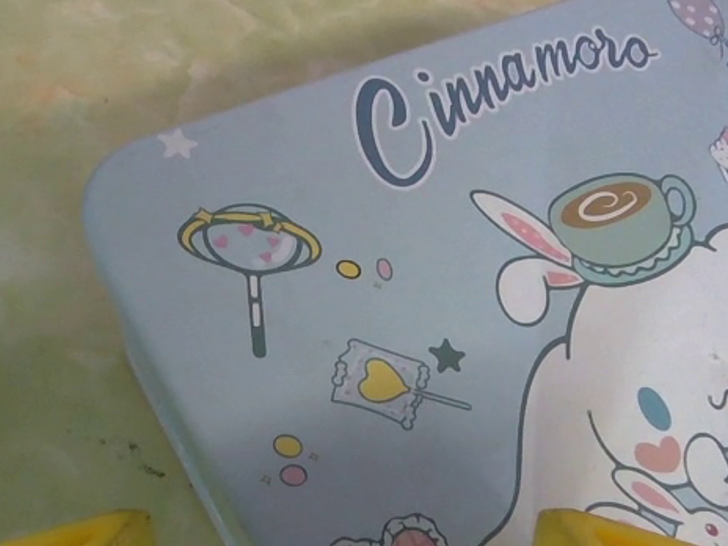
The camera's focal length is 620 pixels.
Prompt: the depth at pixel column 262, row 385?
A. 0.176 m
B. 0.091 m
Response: B.

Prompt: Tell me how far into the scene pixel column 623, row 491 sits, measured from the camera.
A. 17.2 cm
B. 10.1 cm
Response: B.

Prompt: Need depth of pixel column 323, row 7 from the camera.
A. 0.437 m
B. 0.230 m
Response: B.

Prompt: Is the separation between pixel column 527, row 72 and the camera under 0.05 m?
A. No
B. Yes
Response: A.

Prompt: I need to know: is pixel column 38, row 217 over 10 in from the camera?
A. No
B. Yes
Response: A.

